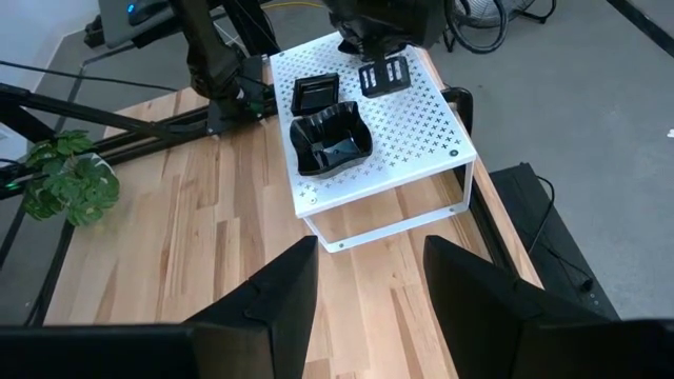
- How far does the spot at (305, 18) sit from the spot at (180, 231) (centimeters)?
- Roughly 224.4 centimeters
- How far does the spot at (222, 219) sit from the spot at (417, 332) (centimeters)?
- Roughly 37.0 centimeters
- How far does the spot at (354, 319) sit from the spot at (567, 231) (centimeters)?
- Roughly 59.1 centimeters
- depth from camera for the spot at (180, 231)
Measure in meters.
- Roughly 0.606 meters
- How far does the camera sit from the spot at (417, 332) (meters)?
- Roughly 0.428 meters
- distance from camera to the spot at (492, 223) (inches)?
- Roughly 18.2 inches
